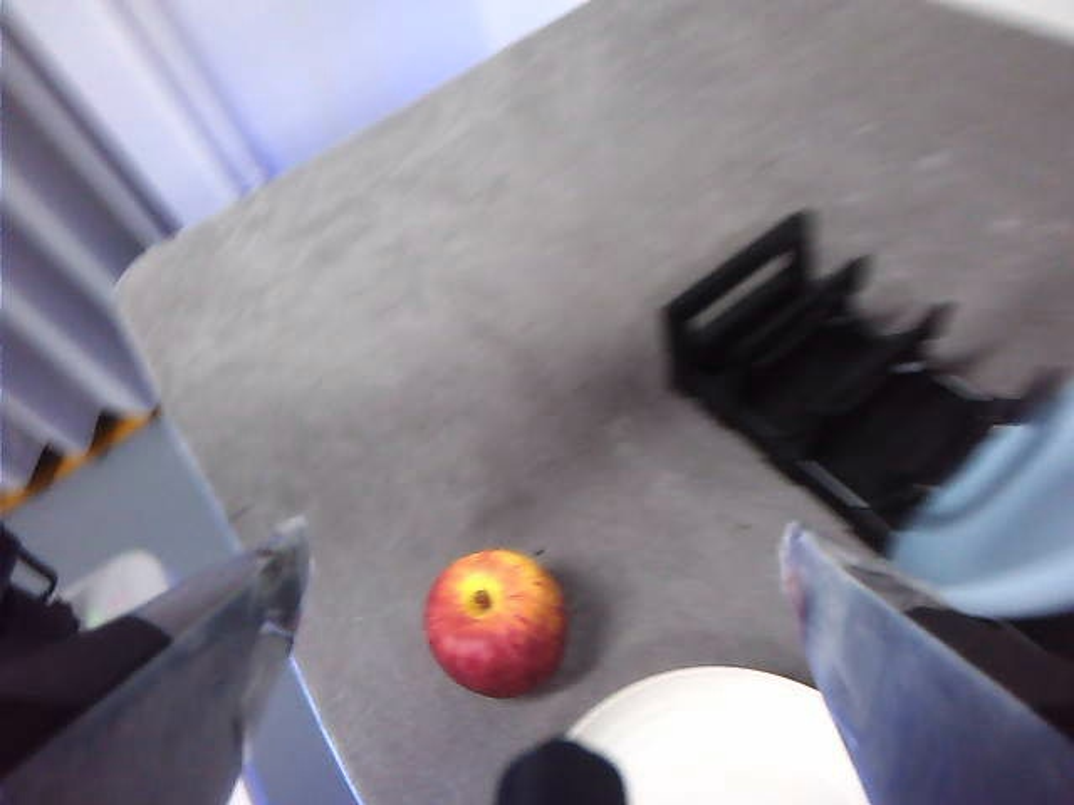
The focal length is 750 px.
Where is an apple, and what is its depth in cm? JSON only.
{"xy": [497, 619], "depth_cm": 37.6}
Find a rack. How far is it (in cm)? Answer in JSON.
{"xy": [824, 379], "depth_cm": 46.8}
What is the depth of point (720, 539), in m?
0.44
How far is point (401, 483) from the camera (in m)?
0.51
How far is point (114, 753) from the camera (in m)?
0.07
